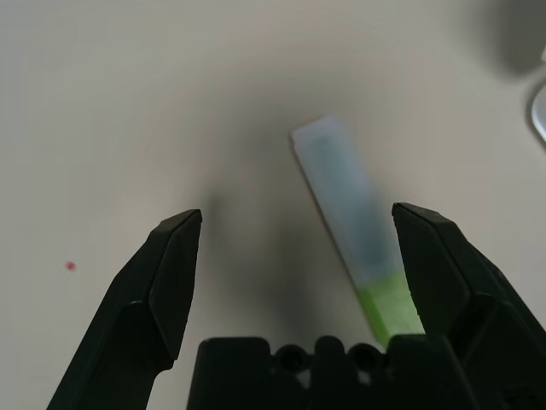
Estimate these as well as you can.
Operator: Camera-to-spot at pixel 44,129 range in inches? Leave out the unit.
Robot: 6.7
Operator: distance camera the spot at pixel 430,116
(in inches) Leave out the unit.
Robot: 6.3
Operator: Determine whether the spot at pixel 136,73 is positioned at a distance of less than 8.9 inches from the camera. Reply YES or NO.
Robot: YES
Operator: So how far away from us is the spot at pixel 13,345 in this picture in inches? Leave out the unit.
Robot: 6.4
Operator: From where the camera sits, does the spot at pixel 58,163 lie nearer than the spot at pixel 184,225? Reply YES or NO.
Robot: NO
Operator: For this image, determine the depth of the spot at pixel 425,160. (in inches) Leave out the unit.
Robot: 6.2
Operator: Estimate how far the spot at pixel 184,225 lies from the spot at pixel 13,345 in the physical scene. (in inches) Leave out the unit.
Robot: 5.1
